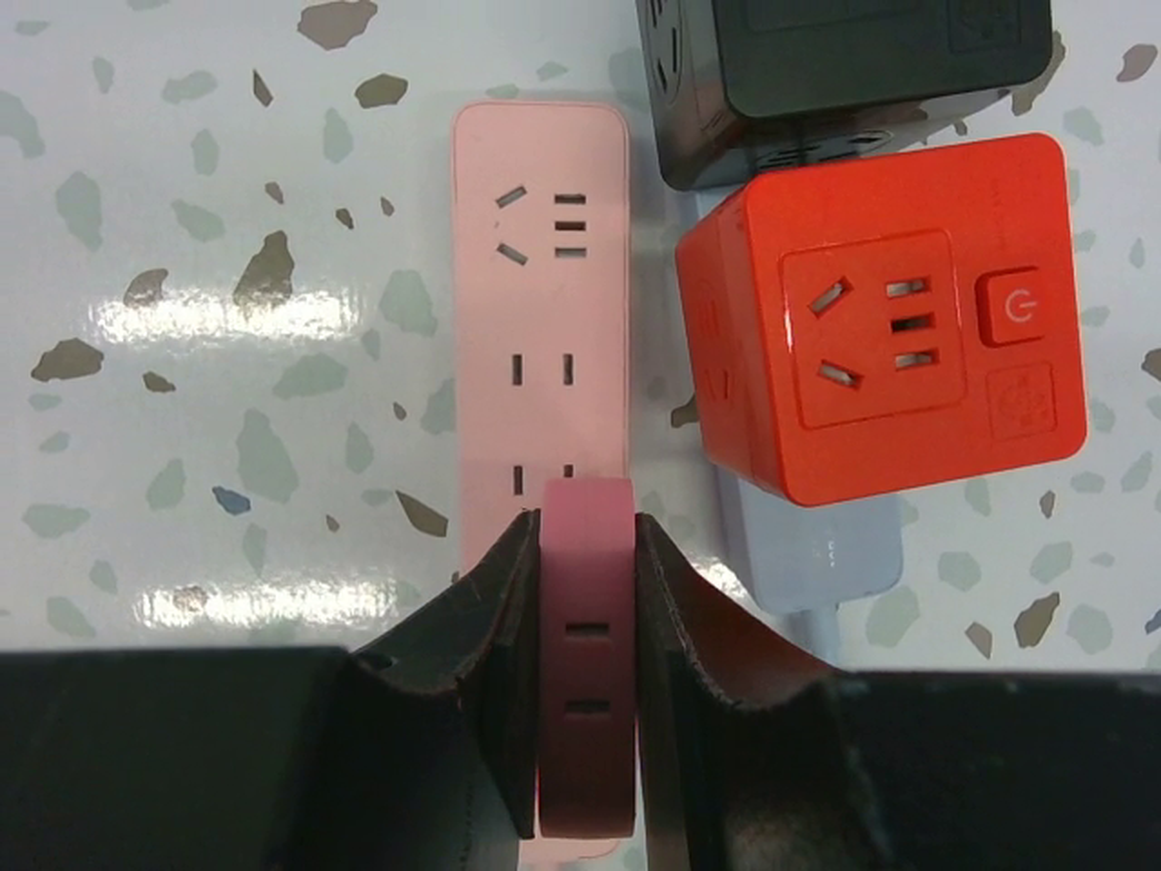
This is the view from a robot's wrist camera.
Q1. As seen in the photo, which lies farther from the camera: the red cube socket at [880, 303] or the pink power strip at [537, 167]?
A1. The pink power strip, by depth.

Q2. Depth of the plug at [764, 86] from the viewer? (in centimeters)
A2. Approximately 11.8 cm.

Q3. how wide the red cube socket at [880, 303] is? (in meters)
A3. Around 0.076 m across.

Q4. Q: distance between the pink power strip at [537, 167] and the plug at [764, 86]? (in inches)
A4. Straight line: 2.7 in.

